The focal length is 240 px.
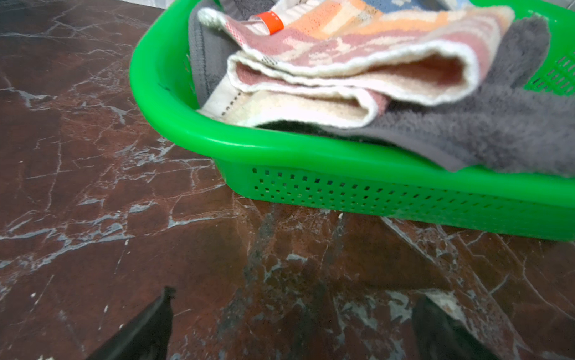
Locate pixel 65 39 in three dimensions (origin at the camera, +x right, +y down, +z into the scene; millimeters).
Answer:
(-272, -162, 289)

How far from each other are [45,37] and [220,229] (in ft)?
1.090

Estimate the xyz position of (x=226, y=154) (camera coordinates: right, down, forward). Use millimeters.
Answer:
(-25, -10, 98)

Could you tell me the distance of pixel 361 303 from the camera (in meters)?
0.161

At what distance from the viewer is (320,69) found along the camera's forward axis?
11.1 centimetres

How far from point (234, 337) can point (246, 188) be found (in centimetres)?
8.4

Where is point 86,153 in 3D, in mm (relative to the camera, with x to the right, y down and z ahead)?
(-169, -21, 202)

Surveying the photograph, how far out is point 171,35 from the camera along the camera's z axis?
136 mm

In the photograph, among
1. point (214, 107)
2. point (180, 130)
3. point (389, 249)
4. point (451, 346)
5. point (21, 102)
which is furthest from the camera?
point (21, 102)

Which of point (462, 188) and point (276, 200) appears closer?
point (462, 188)

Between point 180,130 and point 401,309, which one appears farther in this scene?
point 401,309

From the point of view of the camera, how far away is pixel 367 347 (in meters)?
0.148

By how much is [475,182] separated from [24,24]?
491 millimetres

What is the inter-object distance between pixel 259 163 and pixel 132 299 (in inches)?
4.74

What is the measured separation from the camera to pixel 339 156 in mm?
95

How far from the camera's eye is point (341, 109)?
10.5cm

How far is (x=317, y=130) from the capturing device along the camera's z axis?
10.8 centimetres

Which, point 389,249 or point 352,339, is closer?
point 352,339

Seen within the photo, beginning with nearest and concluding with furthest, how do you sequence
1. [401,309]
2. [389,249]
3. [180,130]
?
1. [180,130]
2. [401,309]
3. [389,249]

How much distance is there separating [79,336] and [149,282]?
39 millimetres

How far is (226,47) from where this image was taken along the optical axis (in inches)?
5.99

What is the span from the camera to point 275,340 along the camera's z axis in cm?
14.5

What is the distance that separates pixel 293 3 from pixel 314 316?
223mm
